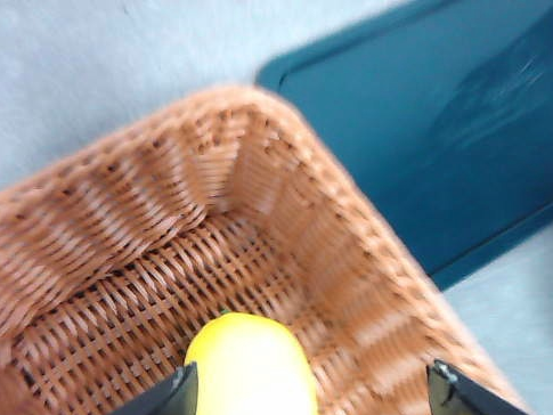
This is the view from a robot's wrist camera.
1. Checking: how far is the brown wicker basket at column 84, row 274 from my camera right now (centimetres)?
25.3 cm.
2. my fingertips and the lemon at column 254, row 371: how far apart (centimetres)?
7.9 cm.
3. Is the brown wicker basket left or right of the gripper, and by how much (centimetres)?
Left 11.2 cm.
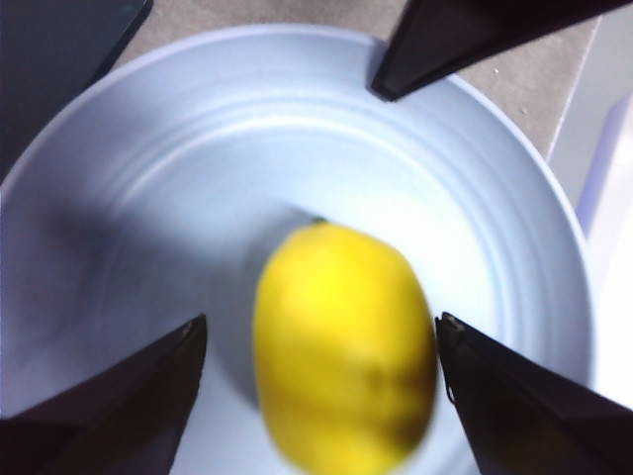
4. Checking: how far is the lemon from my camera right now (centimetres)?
12.6 cm.
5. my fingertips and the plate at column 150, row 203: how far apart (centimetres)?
10.2 cm.
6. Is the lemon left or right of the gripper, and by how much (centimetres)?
Right 0.6 cm.
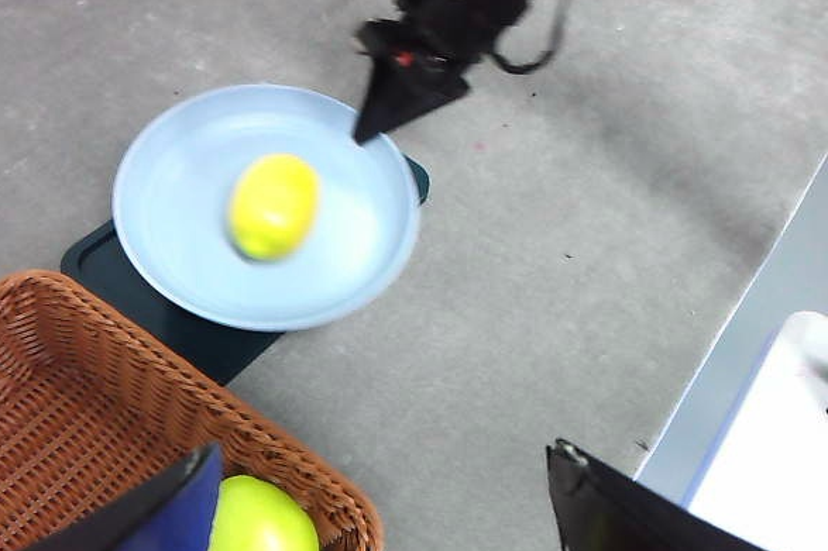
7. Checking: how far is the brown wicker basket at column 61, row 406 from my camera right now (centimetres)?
42.0 cm.
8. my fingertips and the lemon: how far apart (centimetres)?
35.2 cm.
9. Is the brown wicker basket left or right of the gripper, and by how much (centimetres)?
Left 21.3 cm.
